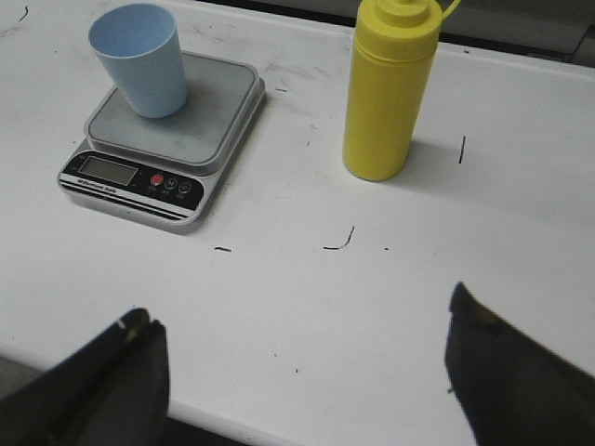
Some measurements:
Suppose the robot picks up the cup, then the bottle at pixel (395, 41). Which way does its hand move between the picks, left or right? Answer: Right.
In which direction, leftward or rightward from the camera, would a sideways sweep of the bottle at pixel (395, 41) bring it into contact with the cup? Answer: Leftward.
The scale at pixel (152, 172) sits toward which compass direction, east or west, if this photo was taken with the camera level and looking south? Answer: East.
